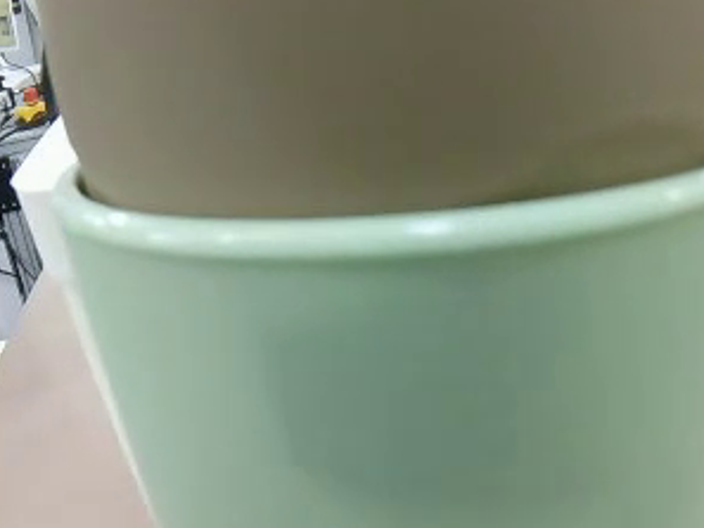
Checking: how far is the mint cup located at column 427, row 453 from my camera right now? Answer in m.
0.064
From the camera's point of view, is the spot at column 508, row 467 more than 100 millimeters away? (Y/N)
N
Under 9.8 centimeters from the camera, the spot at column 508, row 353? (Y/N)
Y
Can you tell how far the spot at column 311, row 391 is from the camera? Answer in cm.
6.4
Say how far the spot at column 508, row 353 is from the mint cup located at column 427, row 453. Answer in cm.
1.1
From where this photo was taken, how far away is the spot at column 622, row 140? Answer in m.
0.059
